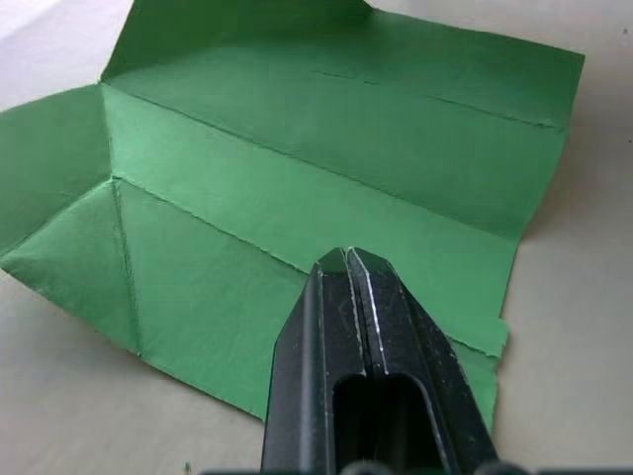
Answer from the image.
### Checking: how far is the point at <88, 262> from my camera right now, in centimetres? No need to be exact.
10 centimeters.

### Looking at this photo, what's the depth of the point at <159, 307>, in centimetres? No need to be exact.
10 centimeters.

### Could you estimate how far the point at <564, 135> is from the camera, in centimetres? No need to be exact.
12 centimeters.

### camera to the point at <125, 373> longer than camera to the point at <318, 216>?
Nope.

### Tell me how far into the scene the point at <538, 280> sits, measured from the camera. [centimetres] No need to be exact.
10 centimeters.

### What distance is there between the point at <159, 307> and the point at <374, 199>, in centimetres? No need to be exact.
7 centimeters.

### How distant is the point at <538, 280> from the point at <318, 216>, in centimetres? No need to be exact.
6 centimeters.

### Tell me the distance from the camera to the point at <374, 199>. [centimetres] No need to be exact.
12 centimeters.

